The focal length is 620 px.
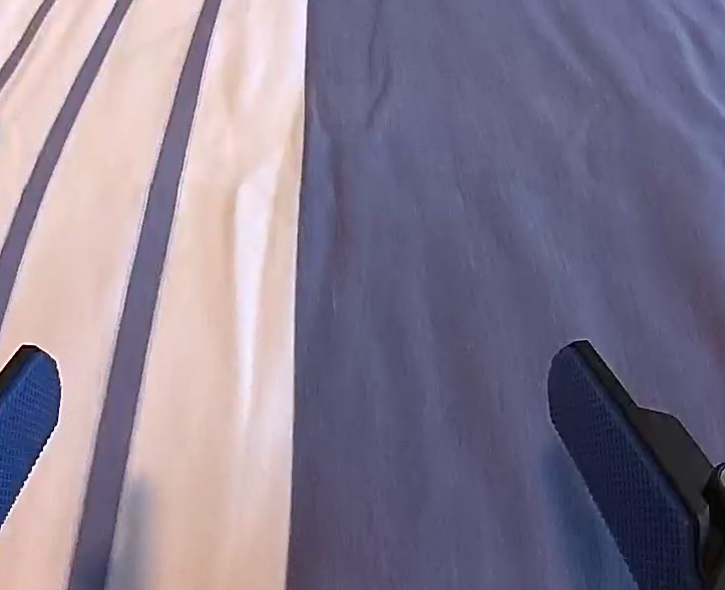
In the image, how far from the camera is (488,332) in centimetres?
16.6

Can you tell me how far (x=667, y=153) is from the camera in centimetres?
20.6

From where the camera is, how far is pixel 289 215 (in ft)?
0.626

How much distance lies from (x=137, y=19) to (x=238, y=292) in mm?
174

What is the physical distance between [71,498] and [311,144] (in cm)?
13.8

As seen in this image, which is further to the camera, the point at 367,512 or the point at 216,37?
the point at 216,37

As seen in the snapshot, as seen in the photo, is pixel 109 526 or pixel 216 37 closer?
pixel 109 526

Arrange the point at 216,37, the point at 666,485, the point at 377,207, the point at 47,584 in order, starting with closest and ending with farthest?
the point at 666,485, the point at 47,584, the point at 377,207, the point at 216,37

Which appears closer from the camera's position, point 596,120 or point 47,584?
point 47,584

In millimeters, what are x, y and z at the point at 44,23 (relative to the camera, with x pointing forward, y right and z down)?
(270, -166, -138)

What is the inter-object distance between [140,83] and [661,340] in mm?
216

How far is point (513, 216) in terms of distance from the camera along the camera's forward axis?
189mm

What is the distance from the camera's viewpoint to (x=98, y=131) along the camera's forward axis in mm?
217

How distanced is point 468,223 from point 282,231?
5.7 cm

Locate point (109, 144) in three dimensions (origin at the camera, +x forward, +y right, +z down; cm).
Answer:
(21.2, -9.4, -5.4)

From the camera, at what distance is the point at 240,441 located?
0.150 metres

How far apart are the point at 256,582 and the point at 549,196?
0.144 m

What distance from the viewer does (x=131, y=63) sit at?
242 mm

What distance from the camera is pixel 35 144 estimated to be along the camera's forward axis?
215mm

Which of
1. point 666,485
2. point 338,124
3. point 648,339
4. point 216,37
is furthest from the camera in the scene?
point 216,37

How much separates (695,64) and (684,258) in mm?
127

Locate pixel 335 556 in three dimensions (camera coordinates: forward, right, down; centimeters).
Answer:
(13.3, -0.5, 6.0)

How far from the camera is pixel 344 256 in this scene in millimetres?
182
